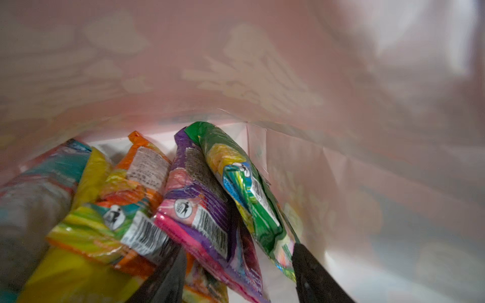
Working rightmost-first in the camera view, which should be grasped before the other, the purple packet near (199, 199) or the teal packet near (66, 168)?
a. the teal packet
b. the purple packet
b
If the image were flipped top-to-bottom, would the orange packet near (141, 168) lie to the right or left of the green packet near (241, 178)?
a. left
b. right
a
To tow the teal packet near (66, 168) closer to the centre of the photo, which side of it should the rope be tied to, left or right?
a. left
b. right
b
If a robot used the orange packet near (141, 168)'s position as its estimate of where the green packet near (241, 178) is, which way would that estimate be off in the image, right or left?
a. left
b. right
a
